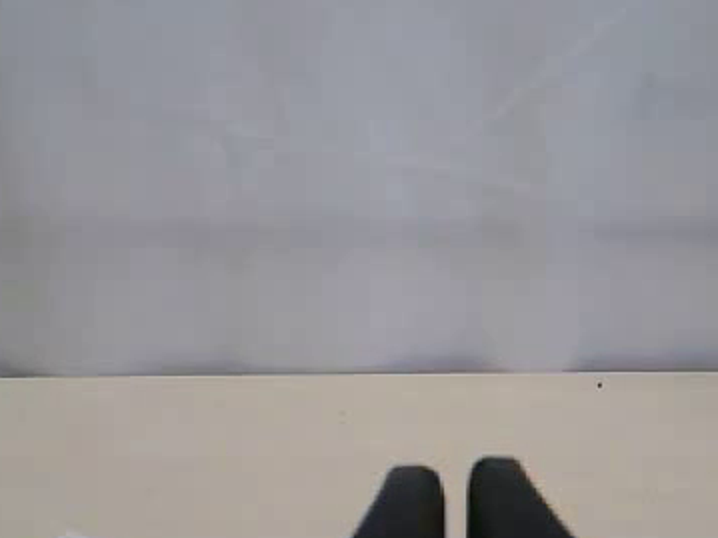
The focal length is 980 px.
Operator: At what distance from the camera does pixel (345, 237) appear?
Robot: around 71.1 cm
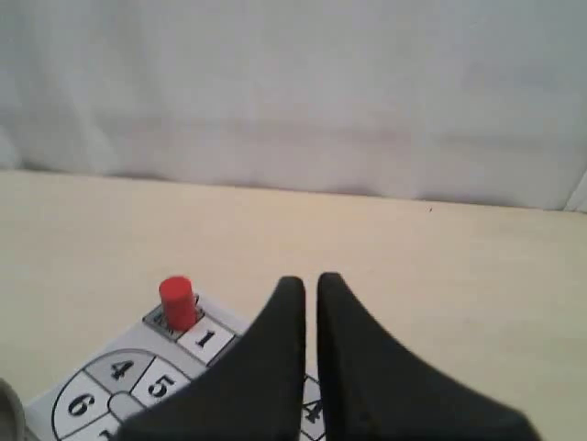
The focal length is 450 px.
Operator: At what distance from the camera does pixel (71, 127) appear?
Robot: around 70.7 cm
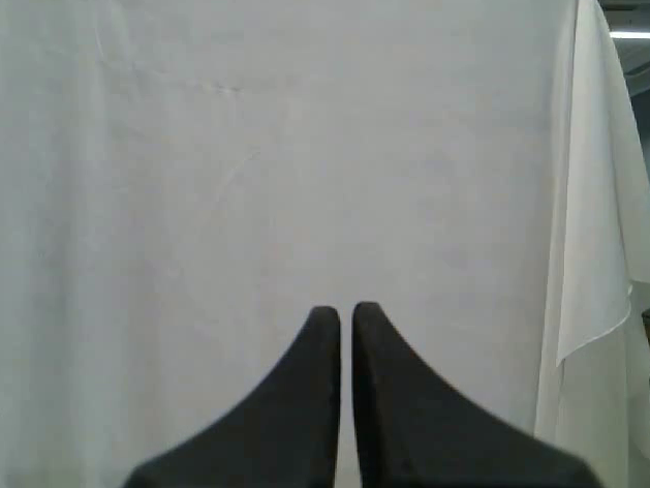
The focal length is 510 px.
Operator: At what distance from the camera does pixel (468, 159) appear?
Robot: around 86.1 cm
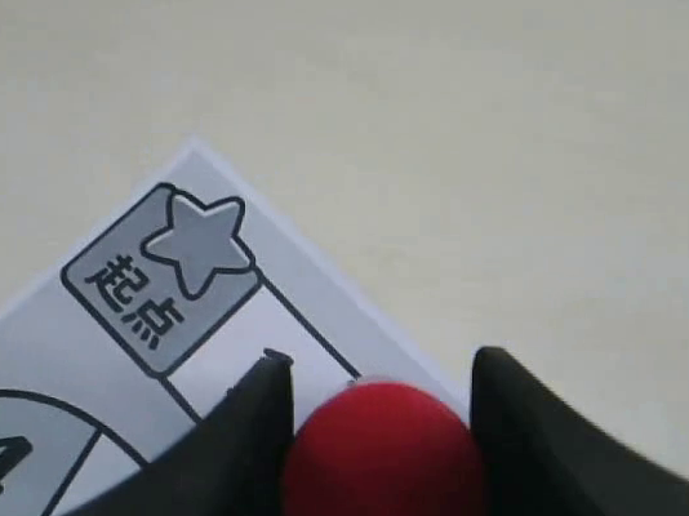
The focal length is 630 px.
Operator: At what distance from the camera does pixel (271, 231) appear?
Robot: around 22.4 cm
